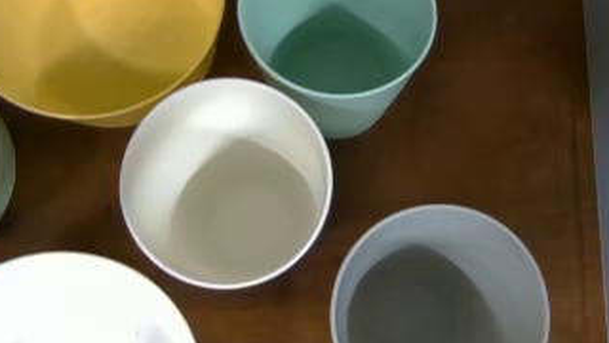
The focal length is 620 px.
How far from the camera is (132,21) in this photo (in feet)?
1.103

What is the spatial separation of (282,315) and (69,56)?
172 mm

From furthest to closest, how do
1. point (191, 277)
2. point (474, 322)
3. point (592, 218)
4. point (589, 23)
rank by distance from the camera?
point (589, 23), point (592, 218), point (474, 322), point (191, 277)

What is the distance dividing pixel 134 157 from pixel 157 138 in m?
0.013

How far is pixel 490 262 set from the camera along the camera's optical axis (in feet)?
0.800

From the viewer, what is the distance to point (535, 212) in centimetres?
30.2

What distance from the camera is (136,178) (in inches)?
9.41

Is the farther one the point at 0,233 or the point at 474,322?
the point at 0,233

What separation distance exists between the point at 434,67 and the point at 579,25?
87 mm

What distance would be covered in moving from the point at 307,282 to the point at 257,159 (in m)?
0.064

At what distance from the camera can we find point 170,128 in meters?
0.249

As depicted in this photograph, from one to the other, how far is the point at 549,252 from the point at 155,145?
0.631ft

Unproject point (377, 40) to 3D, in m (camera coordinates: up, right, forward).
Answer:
(0.066, 0.038, 0.312)

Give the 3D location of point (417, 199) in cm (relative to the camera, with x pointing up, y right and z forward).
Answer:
(-1.4, 5.7, 30.7)

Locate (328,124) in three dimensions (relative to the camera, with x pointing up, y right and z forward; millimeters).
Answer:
(20, 11, 274)

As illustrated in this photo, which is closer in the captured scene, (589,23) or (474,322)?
(474,322)

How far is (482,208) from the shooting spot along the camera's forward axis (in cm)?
30.4

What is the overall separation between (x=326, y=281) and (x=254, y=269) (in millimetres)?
35

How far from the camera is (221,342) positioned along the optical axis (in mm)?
292

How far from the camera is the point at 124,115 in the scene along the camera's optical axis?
10.98 inches

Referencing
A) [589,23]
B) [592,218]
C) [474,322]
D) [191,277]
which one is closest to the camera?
[191,277]

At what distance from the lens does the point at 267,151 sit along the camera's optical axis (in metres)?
0.293

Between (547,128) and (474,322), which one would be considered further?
(547,128)
